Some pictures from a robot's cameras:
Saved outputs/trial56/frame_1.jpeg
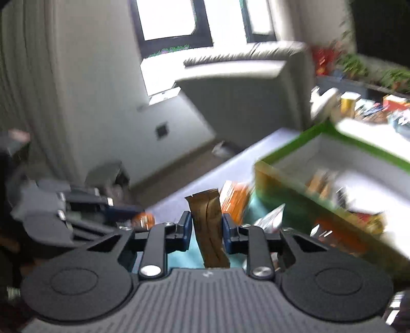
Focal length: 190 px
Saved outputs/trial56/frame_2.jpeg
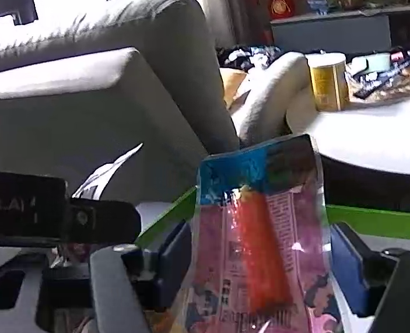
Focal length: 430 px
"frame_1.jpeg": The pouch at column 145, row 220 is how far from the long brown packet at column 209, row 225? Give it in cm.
12.1 centimetres

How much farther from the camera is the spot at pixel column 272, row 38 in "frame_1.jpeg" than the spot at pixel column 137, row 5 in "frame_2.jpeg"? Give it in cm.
117.2 centimetres

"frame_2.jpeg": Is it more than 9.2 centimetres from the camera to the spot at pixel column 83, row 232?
yes

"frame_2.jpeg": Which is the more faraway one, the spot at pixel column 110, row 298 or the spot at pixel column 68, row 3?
the spot at pixel column 68, row 3

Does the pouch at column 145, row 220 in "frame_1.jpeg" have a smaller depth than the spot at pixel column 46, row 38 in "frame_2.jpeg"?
yes

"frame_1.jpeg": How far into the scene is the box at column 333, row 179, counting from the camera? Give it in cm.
28.3 centimetres

